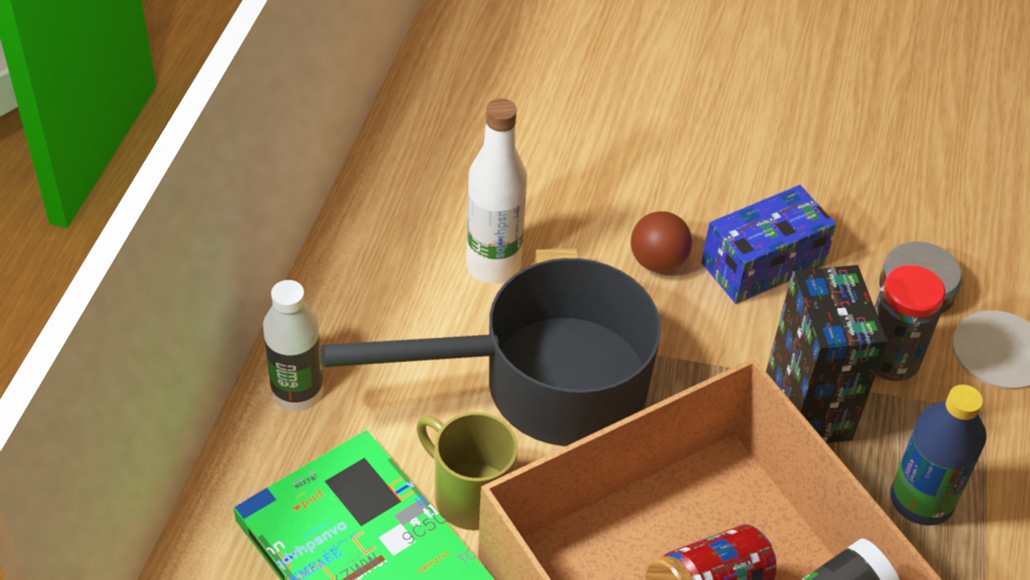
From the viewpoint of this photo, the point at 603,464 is 5ft away.
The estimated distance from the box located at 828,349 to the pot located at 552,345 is 1ft.
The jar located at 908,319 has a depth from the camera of 5ft.
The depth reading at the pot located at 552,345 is 6ft.
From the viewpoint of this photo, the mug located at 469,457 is 5ft away.
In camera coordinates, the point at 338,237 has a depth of 6ft.
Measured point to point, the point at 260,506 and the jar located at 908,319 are 2ft apart.
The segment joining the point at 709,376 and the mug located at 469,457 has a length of 1ft.
